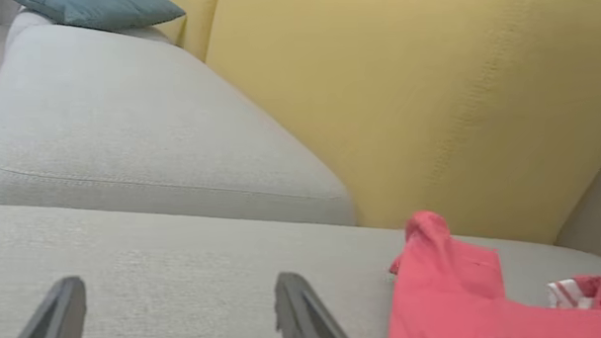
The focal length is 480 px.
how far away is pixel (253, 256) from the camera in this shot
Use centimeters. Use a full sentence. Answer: Along the camera's viewing axis, pixel (253, 256) is 40.3cm out.
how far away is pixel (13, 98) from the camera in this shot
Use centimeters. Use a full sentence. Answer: Along the camera's viewing axis, pixel (13, 98) is 70.8cm out.
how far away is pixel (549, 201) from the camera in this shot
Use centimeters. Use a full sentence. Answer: Along the camera's viewing axis, pixel (549, 201) is 81.6cm out.
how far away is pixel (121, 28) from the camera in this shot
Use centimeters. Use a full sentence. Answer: Along the camera's viewing axis, pixel (121, 28) is 162.7cm out.
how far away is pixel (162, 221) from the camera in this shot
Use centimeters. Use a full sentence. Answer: Along the camera's viewing axis, pixel (162, 221) is 42.5cm out.
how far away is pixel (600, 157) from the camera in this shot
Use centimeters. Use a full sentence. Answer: Along the camera's viewing axis, pixel (600, 157) is 82.8cm out.
